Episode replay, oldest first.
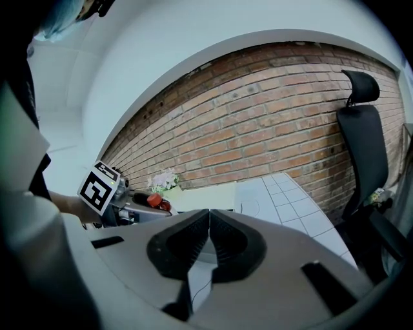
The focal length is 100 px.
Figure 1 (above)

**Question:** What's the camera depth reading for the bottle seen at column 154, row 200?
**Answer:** Around 196 mm.

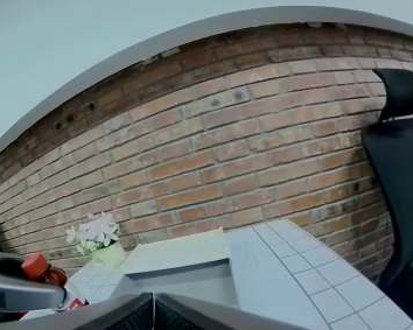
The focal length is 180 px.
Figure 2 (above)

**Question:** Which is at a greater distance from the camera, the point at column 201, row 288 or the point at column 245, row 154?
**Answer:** The point at column 245, row 154 lies farther out.

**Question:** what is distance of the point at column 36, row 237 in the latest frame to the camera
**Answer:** The camera is 601 mm from the point at column 36, row 237 in the latest frame.

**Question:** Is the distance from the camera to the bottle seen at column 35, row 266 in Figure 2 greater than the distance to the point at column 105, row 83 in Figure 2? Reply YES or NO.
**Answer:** NO

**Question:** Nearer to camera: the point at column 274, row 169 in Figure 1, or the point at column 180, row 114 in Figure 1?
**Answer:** Closer: the point at column 274, row 169 in Figure 1

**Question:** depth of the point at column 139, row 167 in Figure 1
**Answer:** About 820 mm.

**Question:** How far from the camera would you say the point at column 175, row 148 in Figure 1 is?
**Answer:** Roughly 620 mm from the viewpoint.

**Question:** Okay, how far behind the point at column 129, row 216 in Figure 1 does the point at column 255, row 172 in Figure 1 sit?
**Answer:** 349 mm.

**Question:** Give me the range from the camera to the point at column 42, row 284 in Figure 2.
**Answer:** 102 mm, roughly.

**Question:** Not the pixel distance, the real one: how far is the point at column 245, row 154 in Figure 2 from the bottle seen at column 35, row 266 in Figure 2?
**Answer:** roughly 631 mm

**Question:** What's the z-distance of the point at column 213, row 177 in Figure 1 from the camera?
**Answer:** I'd estimate 580 mm.

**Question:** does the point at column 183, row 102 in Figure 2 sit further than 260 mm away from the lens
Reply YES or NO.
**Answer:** YES

